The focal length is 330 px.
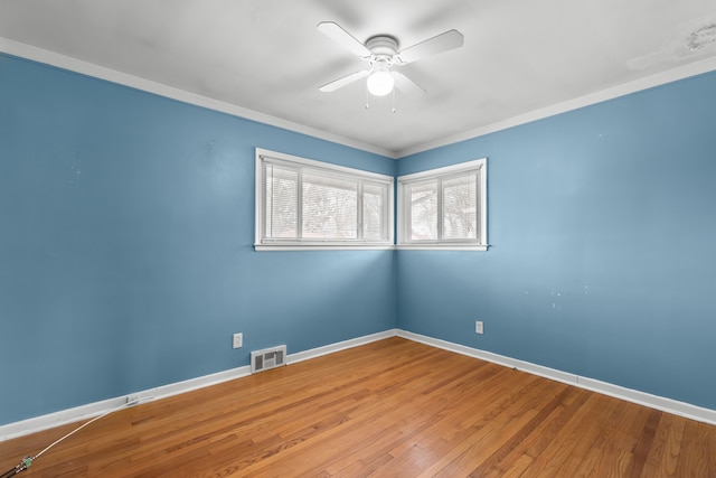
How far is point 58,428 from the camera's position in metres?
2.16

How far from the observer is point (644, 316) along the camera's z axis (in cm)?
254

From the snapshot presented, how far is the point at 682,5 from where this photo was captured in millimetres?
1759

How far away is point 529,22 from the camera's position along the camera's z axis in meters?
1.91

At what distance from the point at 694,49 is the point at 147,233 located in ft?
13.5

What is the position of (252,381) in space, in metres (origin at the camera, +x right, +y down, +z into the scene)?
(-0.96, 1.29, 2.95)

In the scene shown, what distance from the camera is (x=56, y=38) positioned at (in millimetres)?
2070

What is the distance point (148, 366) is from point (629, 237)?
3968mm

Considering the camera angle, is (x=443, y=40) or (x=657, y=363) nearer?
(x=443, y=40)

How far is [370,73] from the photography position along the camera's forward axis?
2221 mm

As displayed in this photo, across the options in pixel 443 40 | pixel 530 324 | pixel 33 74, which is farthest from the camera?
pixel 530 324

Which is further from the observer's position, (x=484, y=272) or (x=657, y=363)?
(x=484, y=272)

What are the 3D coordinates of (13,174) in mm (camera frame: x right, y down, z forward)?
(-2230, -421, 2109)

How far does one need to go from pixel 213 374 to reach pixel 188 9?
8.94 ft

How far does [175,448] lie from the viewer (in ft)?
6.42

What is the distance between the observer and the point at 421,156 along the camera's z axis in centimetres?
427

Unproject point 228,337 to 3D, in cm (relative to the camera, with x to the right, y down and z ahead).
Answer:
(-119, 90, 299)

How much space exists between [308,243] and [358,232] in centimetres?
82

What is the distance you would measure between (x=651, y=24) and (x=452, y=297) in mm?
2817

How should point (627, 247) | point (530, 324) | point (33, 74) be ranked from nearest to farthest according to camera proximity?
1. point (33, 74)
2. point (627, 247)
3. point (530, 324)

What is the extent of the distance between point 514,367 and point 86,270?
3790 millimetres

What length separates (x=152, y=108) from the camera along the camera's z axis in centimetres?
262
